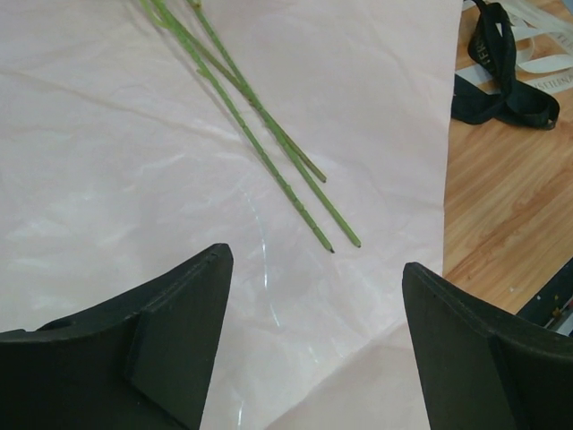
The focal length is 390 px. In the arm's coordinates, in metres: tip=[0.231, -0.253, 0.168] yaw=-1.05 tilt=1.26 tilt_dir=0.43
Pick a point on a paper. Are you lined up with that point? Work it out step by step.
Paper: pixel (62, 161)
Spot straight below the gripper: (256, 315)
Error right in the picture ≈ -0.152 m
Error up in the picture ≈ 0.100 m
Picture right, in the arm's axes = (cos(yaw), sin(yaw)) = (cos(-1.05), sin(-1.05)) = (0.498, -0.867)
Picture up, in the arm's axes = (-sin(yaw), cos(yaw)) = (0.867, 0.498)
Move = error right × picture right + error up × picture up = -0.152 × (0.498, -0.867) + 0.100 × (0.867, 0.498) = (0.011, 0.182) m
New position = tip + move = (0.231, -0.253) + (0.011, 0.182) = (0.242, -0.071) m
Distance to move = √(0.011² + 0.182²) = 0.182 m
Lined up (within 0.02 m)? 0.182 ≥ 0.02, so no
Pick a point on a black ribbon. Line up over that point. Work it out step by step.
Black ribbon: pixel (503, 85)
Spot straight below the gripper: (256, 315)
Error right in the picture ≈ 0.246 m
Error up in the picture ≈ 0.252 m
Picture right, in the arm's axes = (cos(yaw), sin(yaw)) = (cos(-1.05), sin(-1.05)) = (0.498, -0.867)
Picture up, in the arm's axes = (-sin(yaw), cos(yaw)) = (0.867, 0.498)
Move = error right × picture right + error up × picture up = 0.246 × (0.498, -0.867) + 0.252 × (0.867, 0.498) = (0.341, -0.088) m
New position = tip + move = (0.231, -0.253) + (0.341, -0.088) = (0.572, -0.341) m
Distance to move = √(0.341² + (-0.088)²) = 0.352 m
Lined up before moving (within 0.02 m)? 0.352 ≥ 0.02, so no
